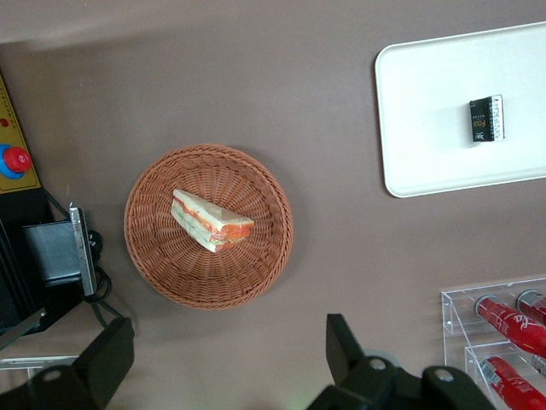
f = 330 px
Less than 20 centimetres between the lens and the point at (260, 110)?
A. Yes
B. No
B.
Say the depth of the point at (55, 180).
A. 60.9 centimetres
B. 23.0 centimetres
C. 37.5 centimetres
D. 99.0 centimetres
A.
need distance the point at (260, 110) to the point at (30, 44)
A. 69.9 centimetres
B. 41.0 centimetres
B.
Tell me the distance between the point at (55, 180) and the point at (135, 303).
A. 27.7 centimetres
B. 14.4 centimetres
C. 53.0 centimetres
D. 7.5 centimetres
A.
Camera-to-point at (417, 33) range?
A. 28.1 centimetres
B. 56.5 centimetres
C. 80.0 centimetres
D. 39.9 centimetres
B.
